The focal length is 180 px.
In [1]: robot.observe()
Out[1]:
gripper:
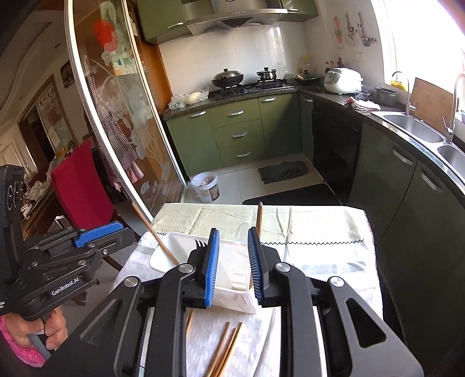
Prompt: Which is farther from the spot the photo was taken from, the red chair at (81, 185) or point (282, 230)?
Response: The red chair at (81, 185)

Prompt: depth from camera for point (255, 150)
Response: About 5.8 feet

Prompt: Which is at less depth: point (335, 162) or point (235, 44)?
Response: Point (335, 162)

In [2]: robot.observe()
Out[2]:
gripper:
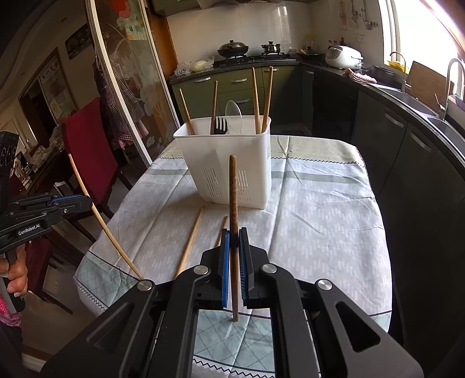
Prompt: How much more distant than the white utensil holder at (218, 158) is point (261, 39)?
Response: About 4.0 feet

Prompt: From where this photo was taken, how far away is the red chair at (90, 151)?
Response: About 2.7 feet

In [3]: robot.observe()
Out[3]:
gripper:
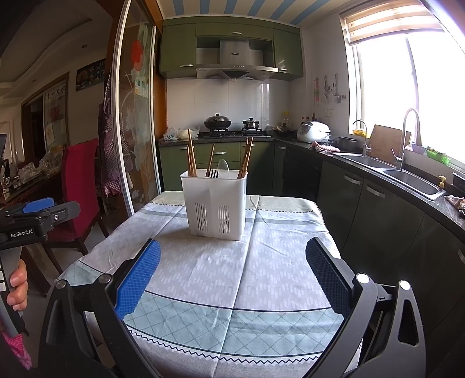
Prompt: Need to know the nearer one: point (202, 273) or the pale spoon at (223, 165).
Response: Point (202, 273)

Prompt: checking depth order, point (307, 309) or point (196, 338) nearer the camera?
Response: Point (196, 338)

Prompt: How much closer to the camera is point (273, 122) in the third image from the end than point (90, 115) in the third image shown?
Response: 1.0 feet

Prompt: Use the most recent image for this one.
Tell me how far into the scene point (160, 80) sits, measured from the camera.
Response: About 5.7 feet

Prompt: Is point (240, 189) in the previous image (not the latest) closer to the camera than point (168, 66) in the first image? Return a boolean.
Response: True

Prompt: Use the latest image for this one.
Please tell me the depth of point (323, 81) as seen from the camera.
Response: About 5.1 feet

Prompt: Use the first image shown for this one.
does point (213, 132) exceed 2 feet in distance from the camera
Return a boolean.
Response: True

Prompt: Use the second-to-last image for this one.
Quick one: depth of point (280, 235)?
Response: About 0.9 feet

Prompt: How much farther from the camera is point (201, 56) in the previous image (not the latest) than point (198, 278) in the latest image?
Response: 4.4 feet

